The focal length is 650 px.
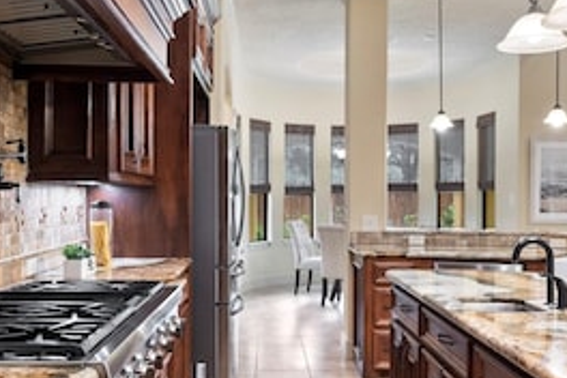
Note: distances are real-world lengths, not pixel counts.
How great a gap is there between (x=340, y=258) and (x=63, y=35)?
16.6 ft

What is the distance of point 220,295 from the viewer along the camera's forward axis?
3.96m

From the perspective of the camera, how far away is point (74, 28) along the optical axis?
216 centimetres

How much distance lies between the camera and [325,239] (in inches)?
286

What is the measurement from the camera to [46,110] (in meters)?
2.80

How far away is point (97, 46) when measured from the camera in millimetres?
2374

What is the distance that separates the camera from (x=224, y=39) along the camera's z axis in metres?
5.46

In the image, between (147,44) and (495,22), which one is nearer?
(147,44)

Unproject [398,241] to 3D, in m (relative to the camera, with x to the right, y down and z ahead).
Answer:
(0.88, 0.40, 5.02)

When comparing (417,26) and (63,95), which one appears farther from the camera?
(417,26)

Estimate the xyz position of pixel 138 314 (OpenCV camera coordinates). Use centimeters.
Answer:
(-44, 38, 196)

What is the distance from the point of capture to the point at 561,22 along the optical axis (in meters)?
2.58

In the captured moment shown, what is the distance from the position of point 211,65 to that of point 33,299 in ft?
10.3

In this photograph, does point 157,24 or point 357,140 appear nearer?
point 157,24

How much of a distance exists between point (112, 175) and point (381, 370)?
8.92 ft

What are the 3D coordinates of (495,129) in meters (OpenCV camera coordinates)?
(2.72, -0.76, 8.44)

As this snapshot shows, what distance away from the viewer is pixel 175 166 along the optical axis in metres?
3.86

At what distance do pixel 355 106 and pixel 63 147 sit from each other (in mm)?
2901

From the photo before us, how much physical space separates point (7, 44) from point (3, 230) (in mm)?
728

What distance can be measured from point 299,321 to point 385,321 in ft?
7.61

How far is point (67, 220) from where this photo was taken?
3.33m

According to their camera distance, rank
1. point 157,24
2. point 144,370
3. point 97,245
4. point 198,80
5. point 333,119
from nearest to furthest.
point 144,370 < point 157,24 < point 97,245 < point 198,80 < point 333,119

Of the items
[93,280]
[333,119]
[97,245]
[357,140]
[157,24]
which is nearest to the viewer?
[157,24]
